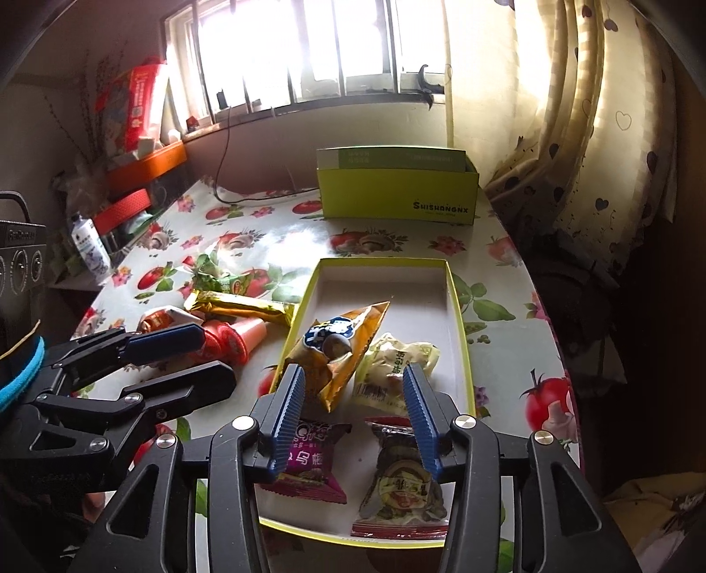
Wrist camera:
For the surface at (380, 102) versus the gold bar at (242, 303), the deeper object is the surface at (380, 102).
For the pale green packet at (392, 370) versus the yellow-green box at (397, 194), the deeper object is the yellow-green box.
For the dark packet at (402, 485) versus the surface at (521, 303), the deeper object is the surface at (521, 303).
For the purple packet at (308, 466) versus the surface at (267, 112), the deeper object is the surface at (267, 112).
